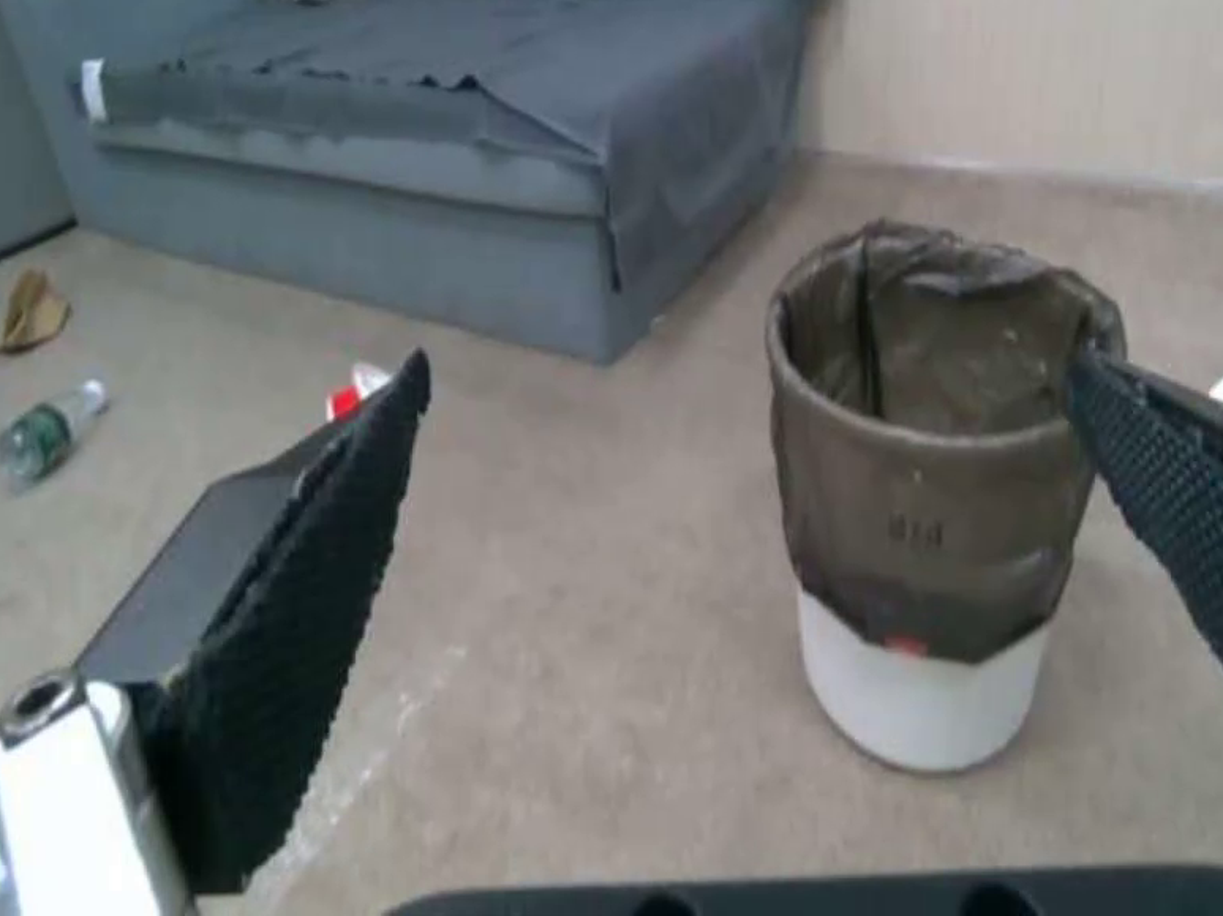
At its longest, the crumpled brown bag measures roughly 5.2 inches.
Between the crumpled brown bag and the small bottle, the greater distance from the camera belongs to the crumpled brown bag.
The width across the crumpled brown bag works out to 3.7 inches.
